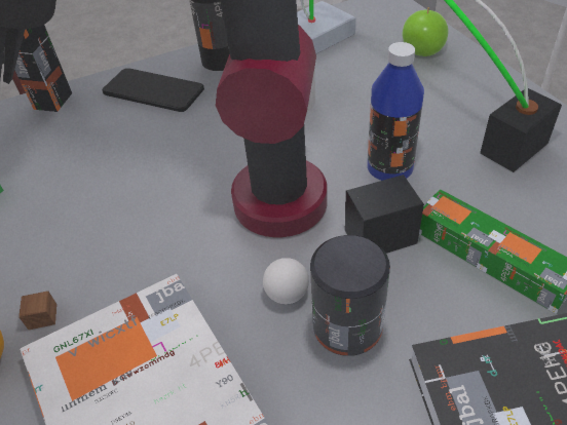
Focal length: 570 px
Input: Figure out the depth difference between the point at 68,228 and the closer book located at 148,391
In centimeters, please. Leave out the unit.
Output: 18.2
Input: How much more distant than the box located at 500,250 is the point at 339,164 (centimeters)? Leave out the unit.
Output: 16.9
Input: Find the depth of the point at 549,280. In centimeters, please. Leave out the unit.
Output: 57.3
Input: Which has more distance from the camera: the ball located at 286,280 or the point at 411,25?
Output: point at 411,25
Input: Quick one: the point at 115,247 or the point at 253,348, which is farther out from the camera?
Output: point at 115,247
